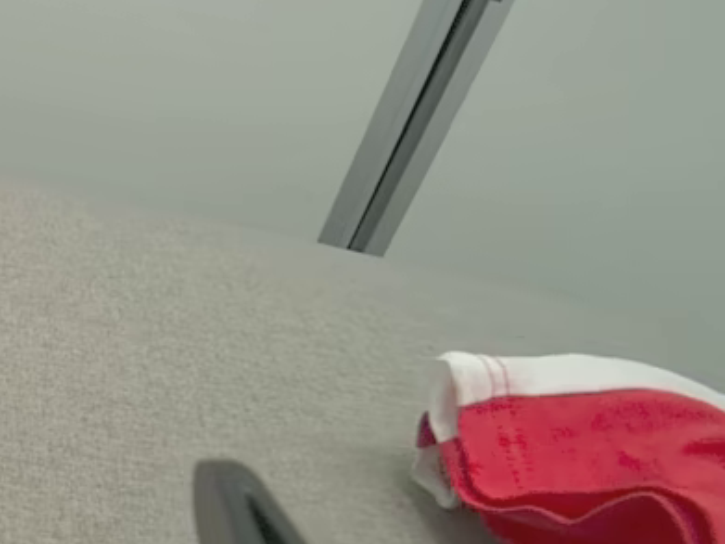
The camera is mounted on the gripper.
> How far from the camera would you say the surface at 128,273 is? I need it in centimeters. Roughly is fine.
I'd say 38 cm.
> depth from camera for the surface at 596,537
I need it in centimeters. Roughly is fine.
Approximately 26 cm.
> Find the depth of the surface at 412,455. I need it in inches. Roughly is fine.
I'd say 13 in.
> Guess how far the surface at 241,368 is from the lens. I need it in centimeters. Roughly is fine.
Somewhere near 33 cm.
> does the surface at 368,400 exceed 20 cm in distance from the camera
yep
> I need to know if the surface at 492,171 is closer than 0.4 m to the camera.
nope
